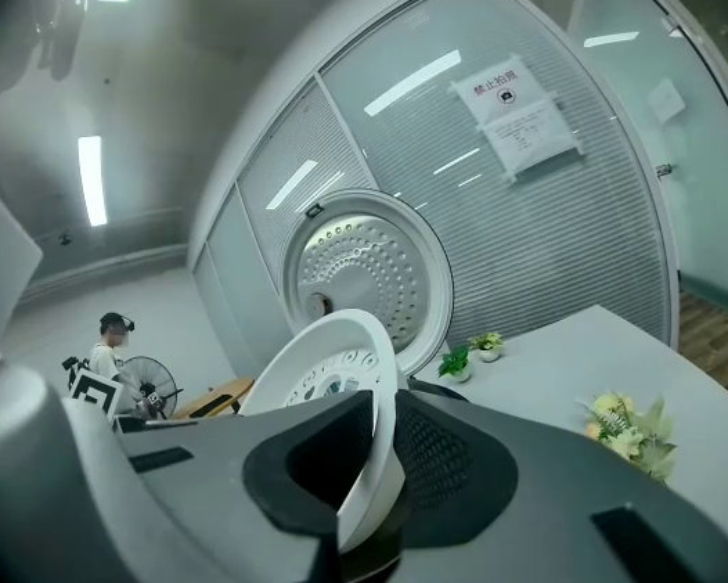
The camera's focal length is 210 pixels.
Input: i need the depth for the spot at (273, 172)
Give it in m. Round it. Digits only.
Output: 1.29
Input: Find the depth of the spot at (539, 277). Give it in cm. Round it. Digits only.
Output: 67
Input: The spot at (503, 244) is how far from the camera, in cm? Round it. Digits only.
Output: 72
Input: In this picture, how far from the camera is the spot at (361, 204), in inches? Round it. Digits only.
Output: 10
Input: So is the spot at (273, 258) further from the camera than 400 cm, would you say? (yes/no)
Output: no
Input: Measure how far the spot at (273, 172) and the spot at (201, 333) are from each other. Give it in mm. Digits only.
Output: 2662
